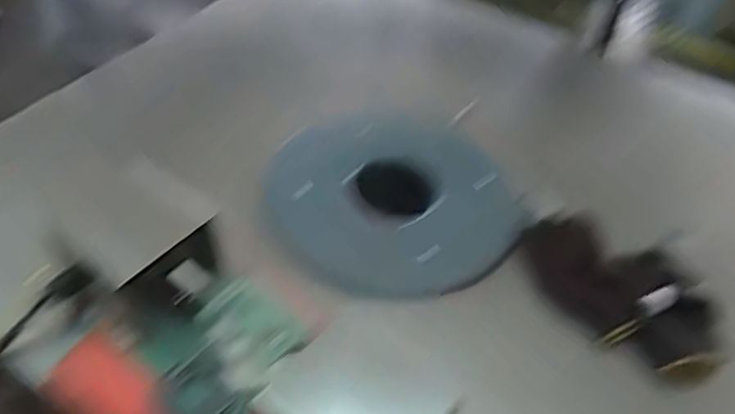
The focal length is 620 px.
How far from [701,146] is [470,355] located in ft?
1.963

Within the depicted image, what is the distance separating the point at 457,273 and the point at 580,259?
0.432 feet

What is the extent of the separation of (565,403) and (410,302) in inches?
7.13

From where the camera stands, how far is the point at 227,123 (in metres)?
0.802

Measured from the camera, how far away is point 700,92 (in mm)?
1007

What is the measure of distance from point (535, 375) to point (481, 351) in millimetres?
57

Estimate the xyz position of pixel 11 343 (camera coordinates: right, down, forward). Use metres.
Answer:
(-0.342, 0.131, 0.595)

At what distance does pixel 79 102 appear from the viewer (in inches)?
34.93

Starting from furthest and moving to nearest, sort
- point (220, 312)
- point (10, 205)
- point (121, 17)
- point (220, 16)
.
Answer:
point (121, 17), point (220, 16), point (10, 205), point (220, 312)

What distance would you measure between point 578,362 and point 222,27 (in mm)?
789

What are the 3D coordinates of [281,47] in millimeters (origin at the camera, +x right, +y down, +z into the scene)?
(-160, -298, 1163)

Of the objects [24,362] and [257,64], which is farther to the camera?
[257,64]

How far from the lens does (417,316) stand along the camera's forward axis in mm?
649

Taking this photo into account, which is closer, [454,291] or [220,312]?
[220,312]

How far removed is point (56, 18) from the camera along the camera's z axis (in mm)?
1272

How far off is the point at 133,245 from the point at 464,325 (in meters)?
0.353

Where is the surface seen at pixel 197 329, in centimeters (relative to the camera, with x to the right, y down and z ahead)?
(-16.2, 11.7, 59.2)

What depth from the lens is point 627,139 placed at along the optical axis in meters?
1.073

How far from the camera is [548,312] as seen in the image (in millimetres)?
671

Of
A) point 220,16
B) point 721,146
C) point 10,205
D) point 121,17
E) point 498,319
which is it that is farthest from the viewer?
point 121,17

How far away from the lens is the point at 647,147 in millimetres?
1038

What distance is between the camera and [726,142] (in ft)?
3.127

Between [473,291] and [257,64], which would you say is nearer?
[473,291]
